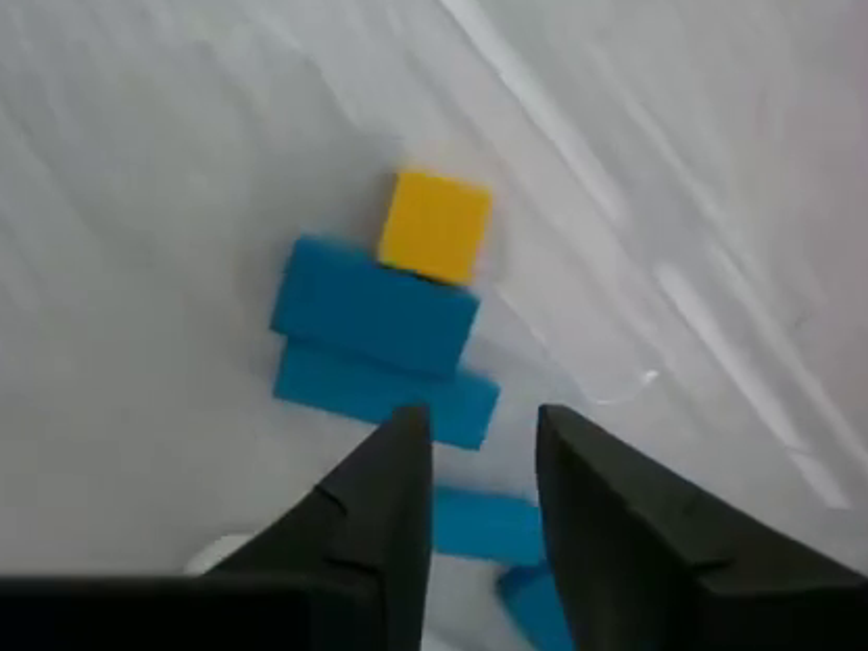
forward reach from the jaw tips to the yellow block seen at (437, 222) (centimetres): 11.1
